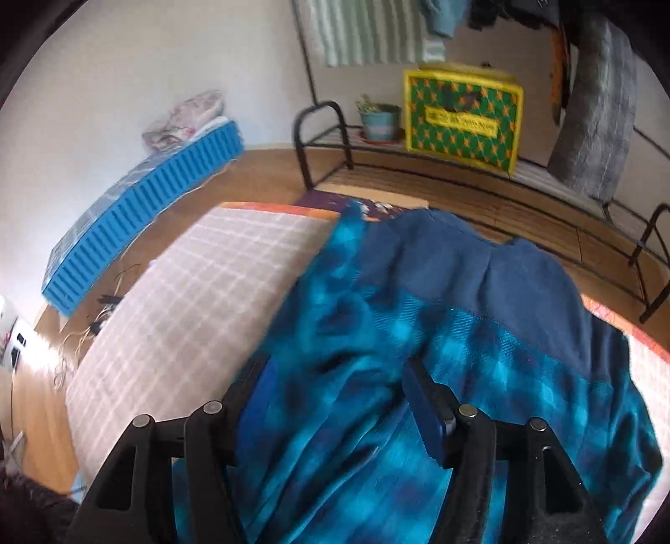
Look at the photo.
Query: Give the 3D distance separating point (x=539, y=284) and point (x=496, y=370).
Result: About 0.123 m
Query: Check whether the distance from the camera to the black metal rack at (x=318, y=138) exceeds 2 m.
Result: Nope
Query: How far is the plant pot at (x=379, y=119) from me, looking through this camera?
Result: About 0.691 m
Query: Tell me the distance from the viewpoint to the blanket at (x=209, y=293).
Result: About 0.353 m
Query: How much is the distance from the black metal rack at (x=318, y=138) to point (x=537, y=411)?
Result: About 1.054 m
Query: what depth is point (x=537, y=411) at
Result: About 0.159 m
